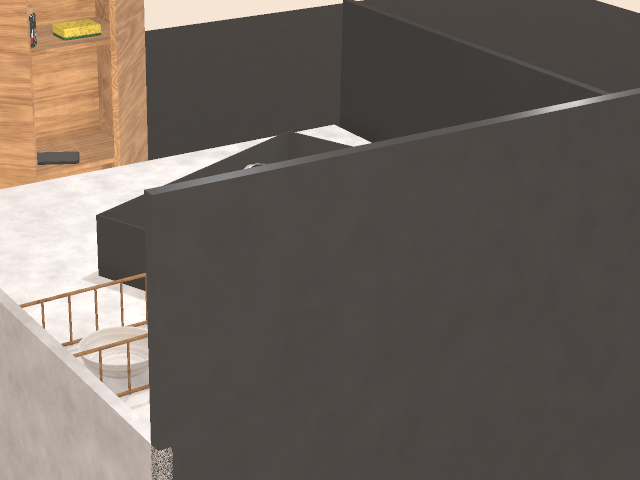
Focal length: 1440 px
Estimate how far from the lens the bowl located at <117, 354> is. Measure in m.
2.34 meters
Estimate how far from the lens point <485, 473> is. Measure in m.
2.21 meters
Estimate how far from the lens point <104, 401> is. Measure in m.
1.95 meters
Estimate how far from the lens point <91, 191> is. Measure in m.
3.03 meters
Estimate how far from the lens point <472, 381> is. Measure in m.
2.12 meters
